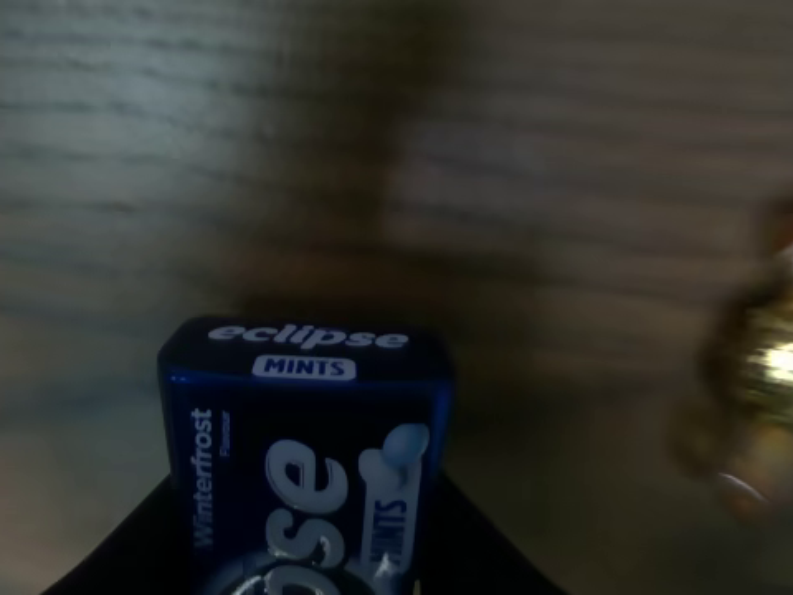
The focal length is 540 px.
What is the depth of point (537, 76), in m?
0.088
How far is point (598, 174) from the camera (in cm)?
9.3
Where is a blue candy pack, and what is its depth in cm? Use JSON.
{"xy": [309, 404], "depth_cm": 6.4}
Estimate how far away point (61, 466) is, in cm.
11.0
